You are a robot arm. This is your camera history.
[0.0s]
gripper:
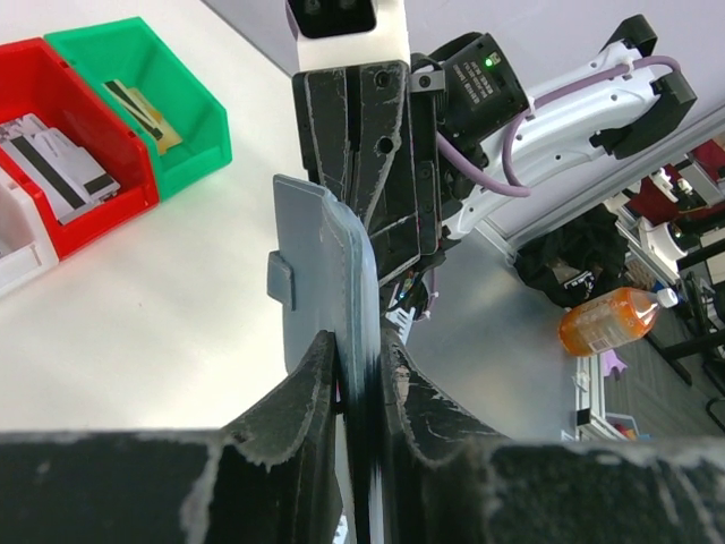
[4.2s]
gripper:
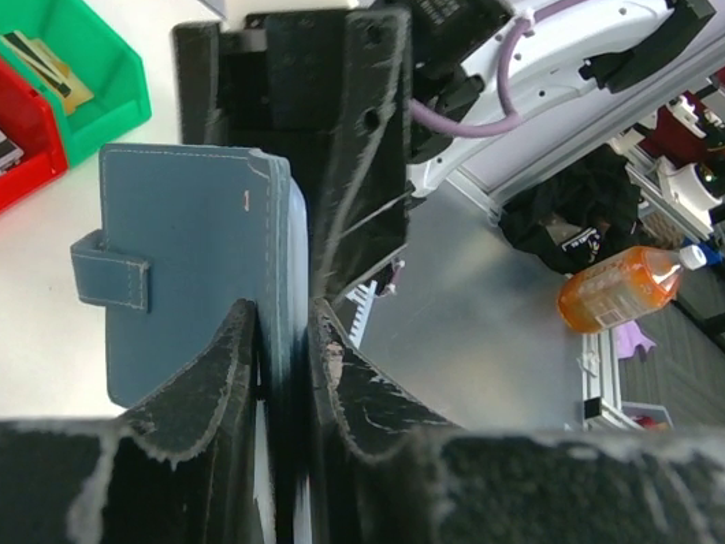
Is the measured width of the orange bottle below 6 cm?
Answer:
No
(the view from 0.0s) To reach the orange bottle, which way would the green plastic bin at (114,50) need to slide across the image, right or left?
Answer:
right
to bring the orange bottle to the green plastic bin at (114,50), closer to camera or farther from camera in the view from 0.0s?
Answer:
closer
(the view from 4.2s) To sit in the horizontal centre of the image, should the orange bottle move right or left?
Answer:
left
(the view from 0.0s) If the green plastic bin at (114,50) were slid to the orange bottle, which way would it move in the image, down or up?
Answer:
down
